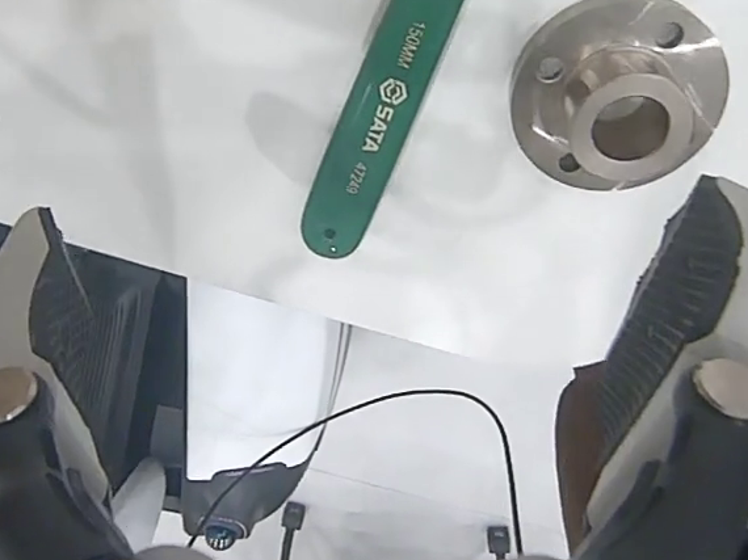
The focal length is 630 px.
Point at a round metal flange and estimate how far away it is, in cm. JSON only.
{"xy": [621, 84], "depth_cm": 15.0}
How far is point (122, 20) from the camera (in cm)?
18.5
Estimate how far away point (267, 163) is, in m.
0.204
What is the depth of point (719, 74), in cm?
16.0
